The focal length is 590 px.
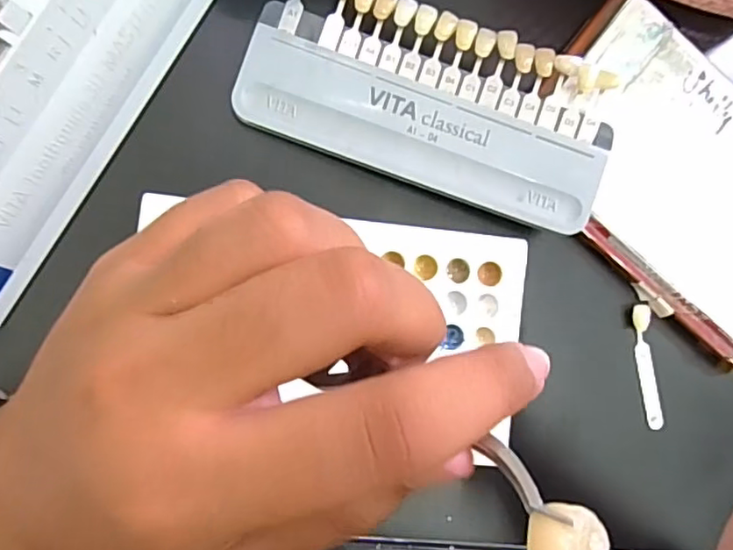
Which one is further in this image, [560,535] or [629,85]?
[629,85]

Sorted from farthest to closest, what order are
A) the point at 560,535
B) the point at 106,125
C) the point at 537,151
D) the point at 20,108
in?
1. the point at 537,151
2. the point at 106,125
3. the point at 20,108
4. the point at 560,535

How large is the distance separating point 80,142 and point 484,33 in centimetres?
15.8

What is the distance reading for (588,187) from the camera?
23.7cm

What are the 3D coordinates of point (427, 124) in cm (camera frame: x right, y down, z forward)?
(2.4, -5.9, 23.4)

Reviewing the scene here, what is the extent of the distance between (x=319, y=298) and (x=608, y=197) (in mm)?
183

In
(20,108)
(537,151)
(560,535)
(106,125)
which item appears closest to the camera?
(560,535)

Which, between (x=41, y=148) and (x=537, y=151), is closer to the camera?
(x=41, y=148)

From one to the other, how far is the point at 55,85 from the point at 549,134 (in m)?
0.181

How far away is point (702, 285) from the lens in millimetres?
257

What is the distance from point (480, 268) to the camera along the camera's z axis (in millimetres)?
242

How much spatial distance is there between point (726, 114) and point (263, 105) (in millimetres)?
195

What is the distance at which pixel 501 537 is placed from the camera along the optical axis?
0.251 metres

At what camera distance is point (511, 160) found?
0.236 metres

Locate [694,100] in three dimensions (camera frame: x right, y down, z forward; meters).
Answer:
(0.139, -0.074, 0.254)

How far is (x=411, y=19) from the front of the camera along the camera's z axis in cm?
23.3

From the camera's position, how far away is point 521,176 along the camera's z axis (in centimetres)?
23.7

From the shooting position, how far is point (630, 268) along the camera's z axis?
257mm

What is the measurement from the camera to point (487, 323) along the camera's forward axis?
0.796ft

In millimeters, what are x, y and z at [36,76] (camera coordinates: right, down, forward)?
(-106, -63, 189)

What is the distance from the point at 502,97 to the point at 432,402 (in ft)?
0.575

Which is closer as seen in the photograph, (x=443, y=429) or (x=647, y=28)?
(x=443, y=429)

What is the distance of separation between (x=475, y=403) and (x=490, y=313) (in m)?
0.146
